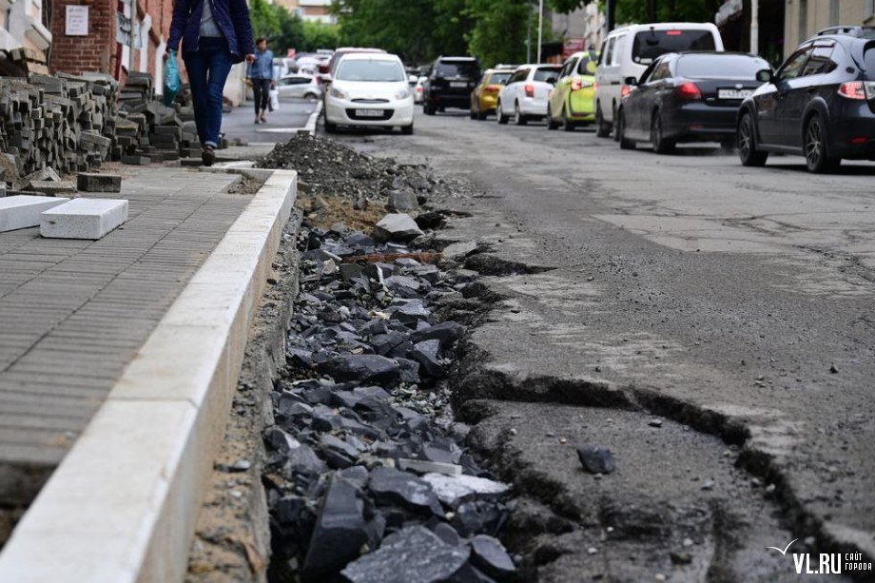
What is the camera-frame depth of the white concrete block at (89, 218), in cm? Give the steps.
Edges: (39, 218), (127, 218)
True span across the view ≈ 39.5 cm
Apparent span = 127 - 39 = 88 px
Focal length ≈ 1380 px
Distance = focal length × true span / apparent span = 1380 × 39.5 / 88 = 619.4 cm
